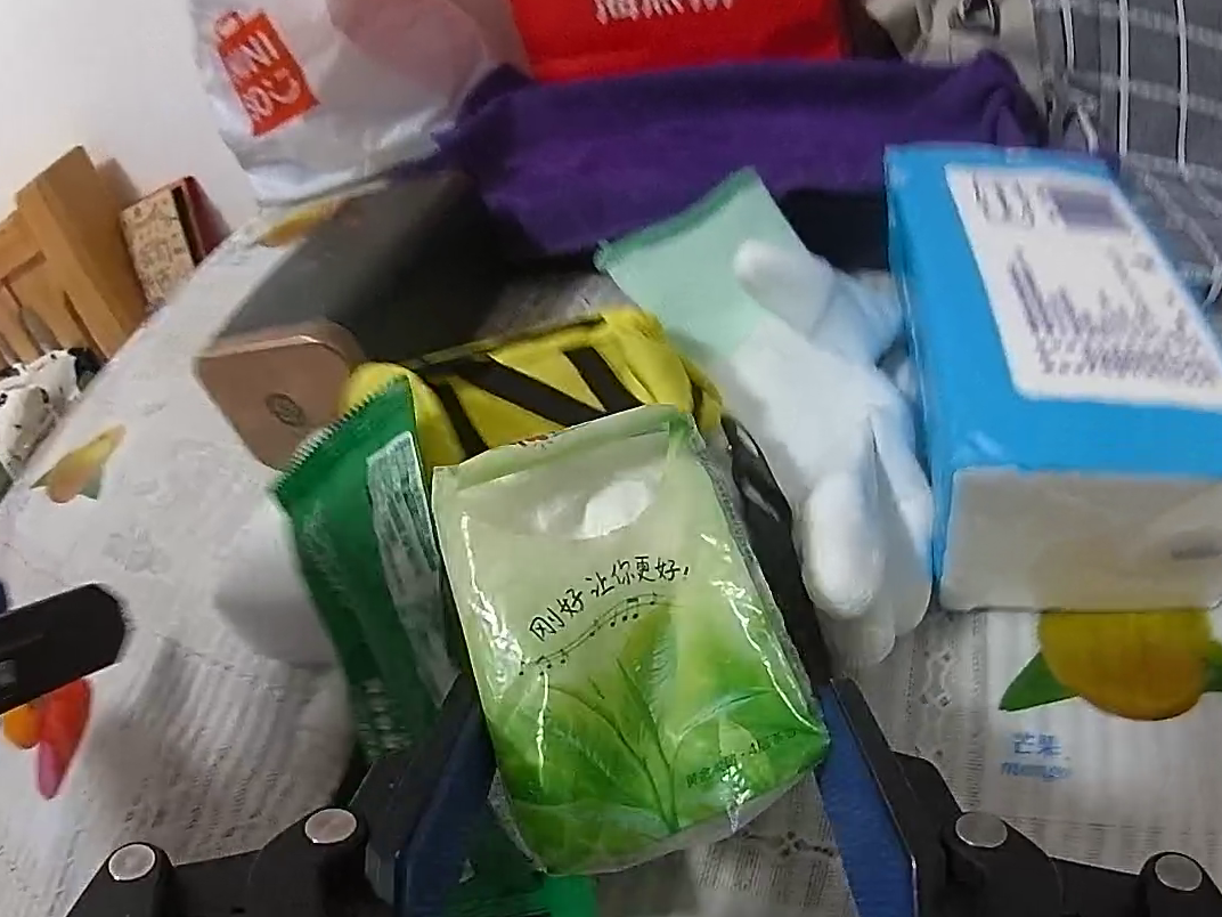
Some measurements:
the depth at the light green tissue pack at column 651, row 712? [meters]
The depth is 0.10 m.
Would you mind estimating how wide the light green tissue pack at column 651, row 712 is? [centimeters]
Best guess: 5 cm.
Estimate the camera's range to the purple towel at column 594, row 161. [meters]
Close to 0.39 m.
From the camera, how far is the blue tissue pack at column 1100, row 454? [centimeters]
Maybe 12 cm.
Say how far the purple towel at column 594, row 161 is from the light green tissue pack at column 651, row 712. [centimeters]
~38 cm
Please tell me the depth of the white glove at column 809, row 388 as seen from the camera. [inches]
8 in from the camera.
